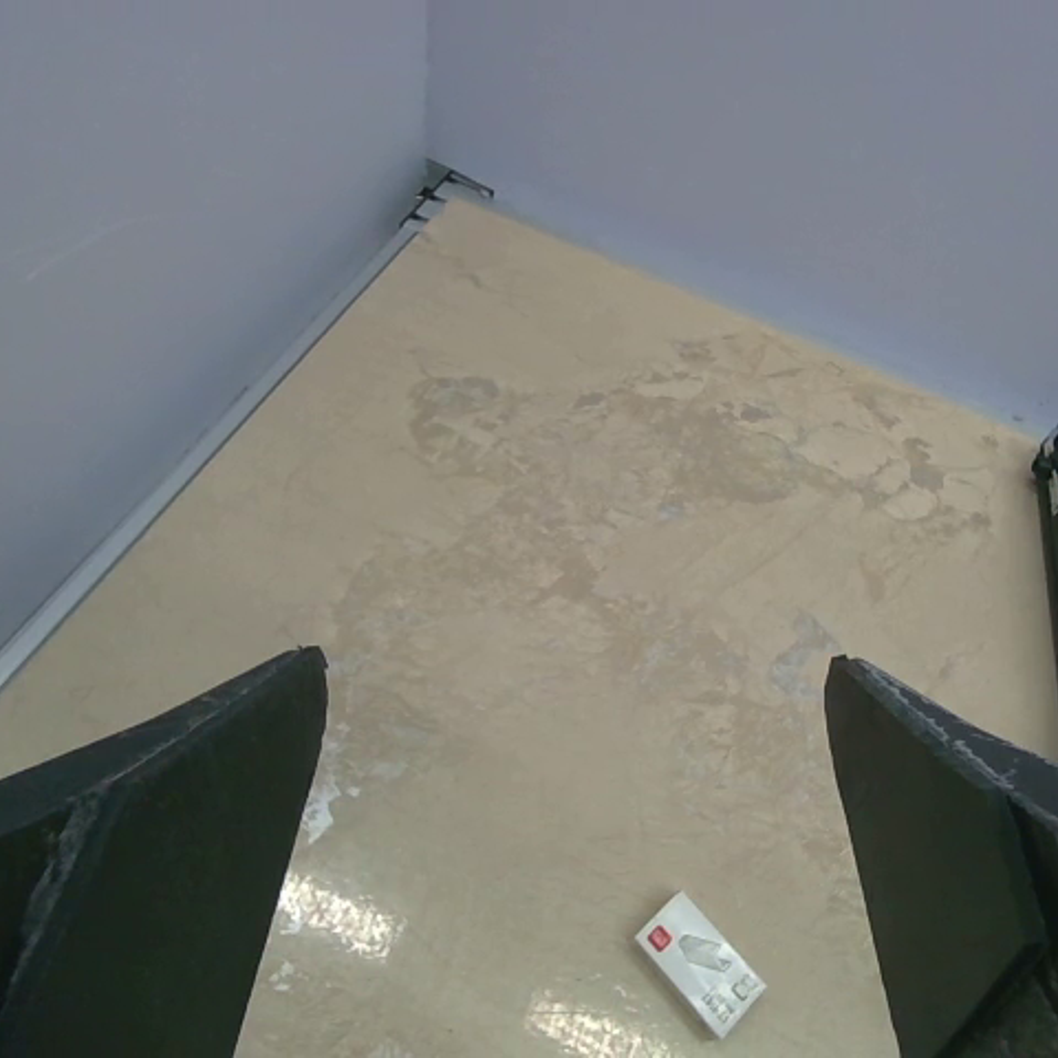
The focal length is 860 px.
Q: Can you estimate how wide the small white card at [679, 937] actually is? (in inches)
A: The small white card at [679, 937] measures 1.1 inches across.
